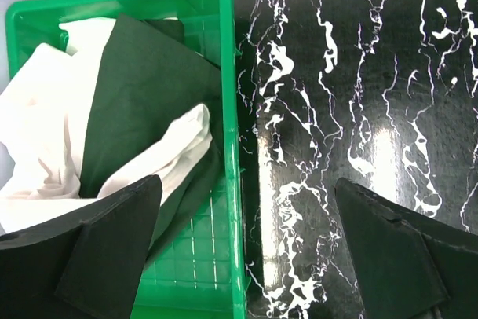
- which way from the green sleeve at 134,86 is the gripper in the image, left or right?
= right
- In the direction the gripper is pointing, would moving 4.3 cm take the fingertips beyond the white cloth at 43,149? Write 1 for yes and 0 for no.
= 0
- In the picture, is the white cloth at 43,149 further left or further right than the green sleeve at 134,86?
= left
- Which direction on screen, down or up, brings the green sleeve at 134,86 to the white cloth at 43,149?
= down
